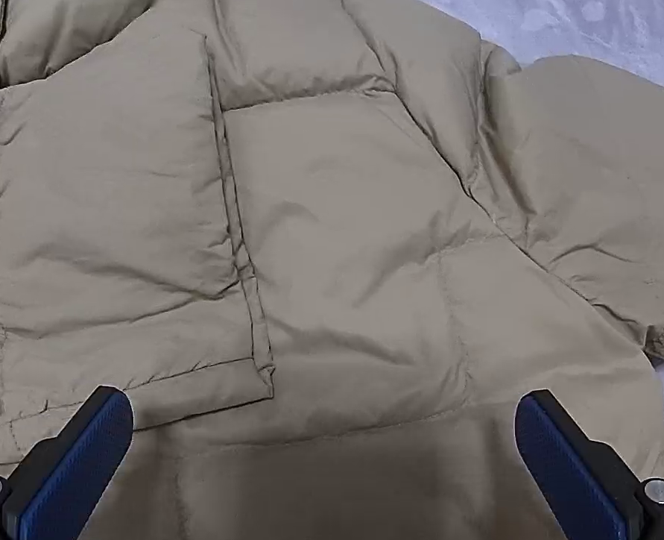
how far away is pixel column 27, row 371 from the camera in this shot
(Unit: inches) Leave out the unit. 5.0
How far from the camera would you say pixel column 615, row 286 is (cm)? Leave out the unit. 16.1
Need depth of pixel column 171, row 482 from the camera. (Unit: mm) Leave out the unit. 123
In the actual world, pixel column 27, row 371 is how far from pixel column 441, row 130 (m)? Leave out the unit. 0.175
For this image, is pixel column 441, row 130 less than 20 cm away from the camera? yes
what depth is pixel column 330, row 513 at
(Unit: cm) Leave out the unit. 12.3
